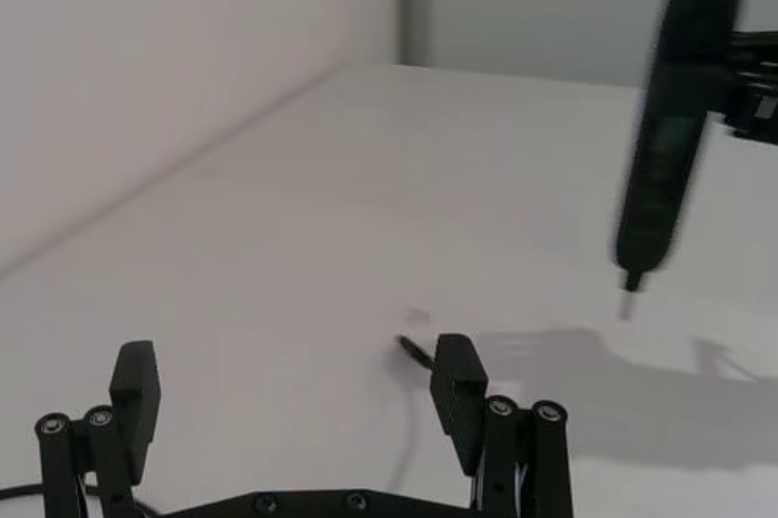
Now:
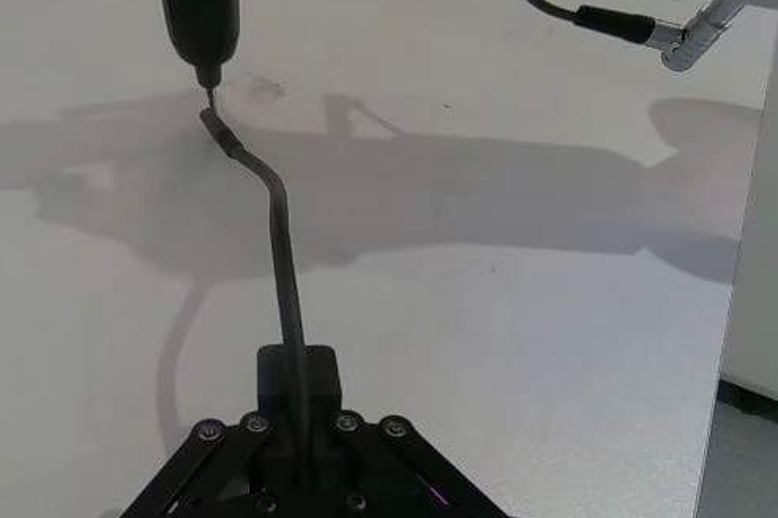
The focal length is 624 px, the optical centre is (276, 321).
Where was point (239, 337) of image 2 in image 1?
hidden
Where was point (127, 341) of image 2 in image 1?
out of view
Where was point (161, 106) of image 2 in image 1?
[370, 347]
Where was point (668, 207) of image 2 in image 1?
out of view
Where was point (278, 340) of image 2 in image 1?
out of view
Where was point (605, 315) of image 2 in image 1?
[754, 504]
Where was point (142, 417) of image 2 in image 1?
out of view
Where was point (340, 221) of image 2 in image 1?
hidden
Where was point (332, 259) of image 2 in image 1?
hidden
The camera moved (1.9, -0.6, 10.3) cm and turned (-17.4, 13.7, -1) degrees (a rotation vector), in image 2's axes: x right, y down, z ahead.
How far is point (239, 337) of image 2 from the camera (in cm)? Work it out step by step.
Same point in image 1: hidden, so can't triangulate
Estimated depth ≈ 22.0 cm
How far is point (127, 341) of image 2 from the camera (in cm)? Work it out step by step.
Same point in image 1: out of view, so can't triangulate
Estimated depth ≈ 21.7 cm
